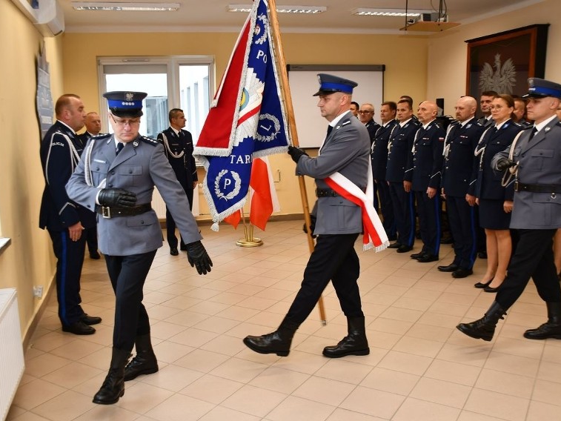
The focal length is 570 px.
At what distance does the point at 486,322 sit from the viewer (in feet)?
11.6

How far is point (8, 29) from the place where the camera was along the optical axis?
147 inches

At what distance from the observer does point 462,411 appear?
280 cm

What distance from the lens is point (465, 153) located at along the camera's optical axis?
5.31m

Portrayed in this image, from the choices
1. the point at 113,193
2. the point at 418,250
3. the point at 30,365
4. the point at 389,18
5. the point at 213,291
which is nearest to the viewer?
the point at 113,193

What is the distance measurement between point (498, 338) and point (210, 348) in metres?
1.91

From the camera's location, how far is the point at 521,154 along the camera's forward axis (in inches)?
143

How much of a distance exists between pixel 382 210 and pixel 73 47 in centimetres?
479

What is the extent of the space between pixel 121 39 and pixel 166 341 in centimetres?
552

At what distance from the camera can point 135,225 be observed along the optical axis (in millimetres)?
2818

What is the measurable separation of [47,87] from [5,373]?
11.7 ft

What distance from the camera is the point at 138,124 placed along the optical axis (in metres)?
2.88

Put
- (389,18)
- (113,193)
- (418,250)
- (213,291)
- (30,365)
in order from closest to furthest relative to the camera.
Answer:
(113,193)
(30,365)
(213,291)
(418,250)
(389,18)

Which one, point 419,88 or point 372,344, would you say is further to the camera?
point 419,88

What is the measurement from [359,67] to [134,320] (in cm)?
673

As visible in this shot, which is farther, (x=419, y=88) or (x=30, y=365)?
(x=419, y=88)

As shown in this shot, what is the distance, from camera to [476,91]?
7581 mm

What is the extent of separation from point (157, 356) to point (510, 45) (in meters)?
5.72

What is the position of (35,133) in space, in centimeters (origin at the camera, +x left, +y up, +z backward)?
(203, 64, -467)

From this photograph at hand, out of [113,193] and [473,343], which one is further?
[473,343]

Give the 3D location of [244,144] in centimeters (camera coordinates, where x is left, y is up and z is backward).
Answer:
(22, 41, -351)

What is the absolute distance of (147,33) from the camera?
8026 mm

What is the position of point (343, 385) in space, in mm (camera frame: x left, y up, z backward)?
(-346, -960, -3111)
